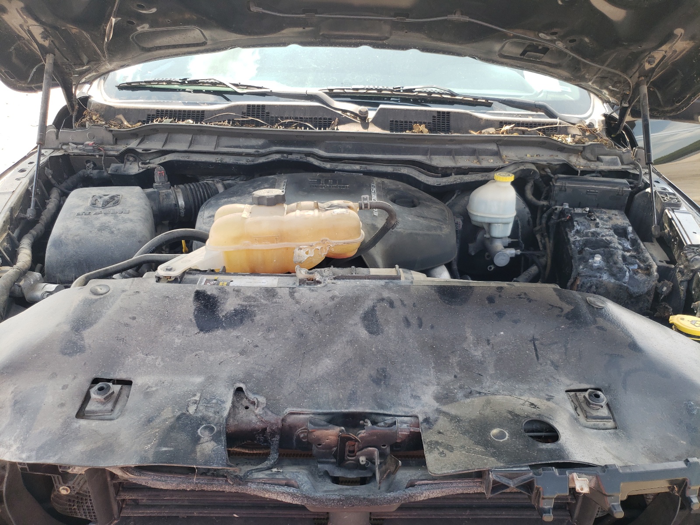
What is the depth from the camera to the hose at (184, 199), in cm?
140.0
